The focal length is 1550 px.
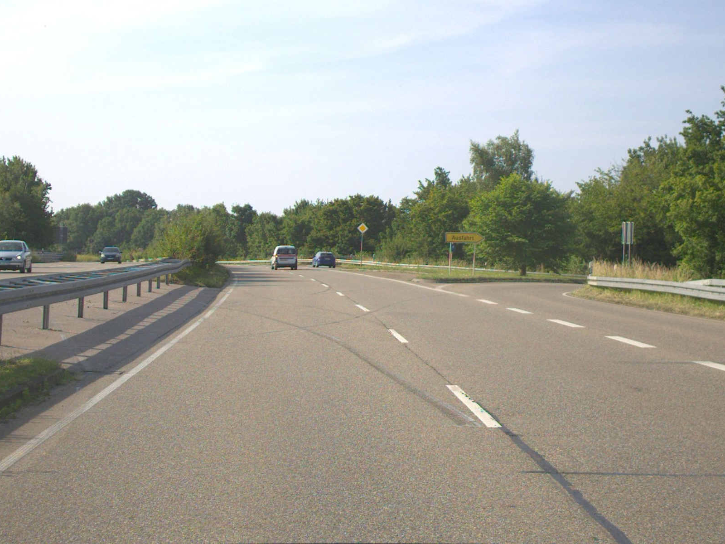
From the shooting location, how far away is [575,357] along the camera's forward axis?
2121 cm

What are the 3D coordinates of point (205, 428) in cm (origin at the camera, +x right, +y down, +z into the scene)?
(-130, 129, 1287)

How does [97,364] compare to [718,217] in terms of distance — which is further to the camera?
[718,217]

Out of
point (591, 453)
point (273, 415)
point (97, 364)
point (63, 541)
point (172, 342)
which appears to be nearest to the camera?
point (63, 541)

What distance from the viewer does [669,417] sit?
14.0 meters

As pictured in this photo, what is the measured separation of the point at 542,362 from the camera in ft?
66.0

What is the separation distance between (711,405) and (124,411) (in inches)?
220

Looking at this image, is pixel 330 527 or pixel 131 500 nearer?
pixel 330 527

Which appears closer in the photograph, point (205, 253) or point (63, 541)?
point (63, 541)

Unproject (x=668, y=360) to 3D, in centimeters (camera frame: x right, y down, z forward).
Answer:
(415, 118, 2112)

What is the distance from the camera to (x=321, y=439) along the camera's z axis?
12.3m

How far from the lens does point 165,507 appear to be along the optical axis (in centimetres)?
898

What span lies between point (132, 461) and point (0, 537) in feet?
9.37

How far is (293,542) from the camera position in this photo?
26.4 feet

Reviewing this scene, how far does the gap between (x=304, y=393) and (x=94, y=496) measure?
6700 mm

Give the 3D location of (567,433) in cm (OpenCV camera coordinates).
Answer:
(168, 131, 1273)

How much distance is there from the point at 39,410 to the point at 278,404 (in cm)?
225

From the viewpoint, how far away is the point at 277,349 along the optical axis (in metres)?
22.7

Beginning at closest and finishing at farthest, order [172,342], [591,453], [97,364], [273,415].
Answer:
[591,453]
[273,415]
[97,364]
[172,342]

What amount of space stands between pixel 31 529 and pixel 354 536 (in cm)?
178

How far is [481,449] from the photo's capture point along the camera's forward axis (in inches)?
455

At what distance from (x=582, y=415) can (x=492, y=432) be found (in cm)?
165

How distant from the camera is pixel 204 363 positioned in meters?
19.8
